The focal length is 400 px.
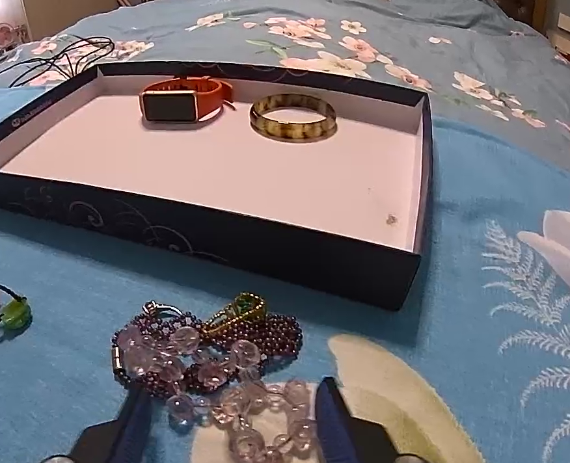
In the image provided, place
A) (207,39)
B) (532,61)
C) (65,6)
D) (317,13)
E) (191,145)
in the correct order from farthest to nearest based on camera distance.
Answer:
1. (65,6)
2. (532,61)
3. (317,13)
4. (207,39)
5. (191,145)

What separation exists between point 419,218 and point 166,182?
0.141 metres

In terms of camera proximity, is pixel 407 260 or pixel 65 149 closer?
pixel 407 260

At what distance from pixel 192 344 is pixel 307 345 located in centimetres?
4.3

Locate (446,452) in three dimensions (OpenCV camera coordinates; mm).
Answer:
(58, 72, 113)

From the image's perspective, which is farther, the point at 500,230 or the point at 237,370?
the point at 500,230

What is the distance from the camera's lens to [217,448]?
0.114 metres

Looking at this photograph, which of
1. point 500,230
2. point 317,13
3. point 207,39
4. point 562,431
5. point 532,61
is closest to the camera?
point 562,431

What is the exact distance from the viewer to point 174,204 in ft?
0.525

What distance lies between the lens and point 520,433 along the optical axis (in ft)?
0.385

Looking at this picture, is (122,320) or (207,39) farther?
(207,39)

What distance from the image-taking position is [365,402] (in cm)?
12.9

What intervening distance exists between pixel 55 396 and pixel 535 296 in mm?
220

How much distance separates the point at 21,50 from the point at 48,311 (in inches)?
46.17

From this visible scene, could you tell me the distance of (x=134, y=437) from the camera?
0.088 metres

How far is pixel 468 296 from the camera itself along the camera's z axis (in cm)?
16.8

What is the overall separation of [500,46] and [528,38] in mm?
423

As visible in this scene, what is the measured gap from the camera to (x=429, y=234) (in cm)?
19.9

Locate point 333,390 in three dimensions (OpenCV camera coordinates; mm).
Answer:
(15, 45, 108)

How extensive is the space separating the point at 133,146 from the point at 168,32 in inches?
31.42

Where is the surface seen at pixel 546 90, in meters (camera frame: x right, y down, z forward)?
(0.635, -0.362, 0.770)

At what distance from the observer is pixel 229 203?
211 millimetres

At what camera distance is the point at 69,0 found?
2058 mm
